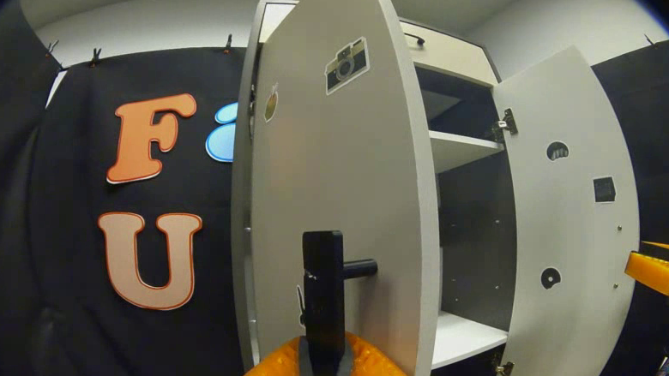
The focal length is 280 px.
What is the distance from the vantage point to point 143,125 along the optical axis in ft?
2.239

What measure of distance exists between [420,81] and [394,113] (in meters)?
0.499

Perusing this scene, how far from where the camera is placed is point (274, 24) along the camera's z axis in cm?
41.4

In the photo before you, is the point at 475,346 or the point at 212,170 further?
the point at 212,170

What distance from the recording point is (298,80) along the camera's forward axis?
0.248 metres

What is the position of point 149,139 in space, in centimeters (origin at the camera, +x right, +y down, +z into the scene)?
(-55.0, -18.1, 68.1)

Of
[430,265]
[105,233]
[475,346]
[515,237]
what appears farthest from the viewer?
[105,233]

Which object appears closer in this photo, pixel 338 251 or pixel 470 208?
pixel 338 251

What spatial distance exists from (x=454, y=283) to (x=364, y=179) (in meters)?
0.647

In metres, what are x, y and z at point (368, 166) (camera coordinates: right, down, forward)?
(0.019, -0.014, 0.150)

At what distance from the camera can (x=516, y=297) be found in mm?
425

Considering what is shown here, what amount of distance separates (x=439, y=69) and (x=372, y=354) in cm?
57.2

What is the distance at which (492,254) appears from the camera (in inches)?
20.86

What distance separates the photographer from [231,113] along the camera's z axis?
0.793 meters

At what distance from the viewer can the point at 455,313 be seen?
61.1 centimetres

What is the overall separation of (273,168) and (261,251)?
0.346 feet

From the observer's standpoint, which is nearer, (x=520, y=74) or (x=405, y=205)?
(x=405, y=205)

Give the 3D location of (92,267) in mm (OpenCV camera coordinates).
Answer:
(-710, 247, 537)

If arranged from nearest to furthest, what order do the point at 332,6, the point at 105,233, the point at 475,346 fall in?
the point at 332,6 < the point at 475,346 < the point at 105,233

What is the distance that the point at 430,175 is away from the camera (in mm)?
124

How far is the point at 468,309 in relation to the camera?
566 mm

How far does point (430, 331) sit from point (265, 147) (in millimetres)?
269

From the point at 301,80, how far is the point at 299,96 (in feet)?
0.068
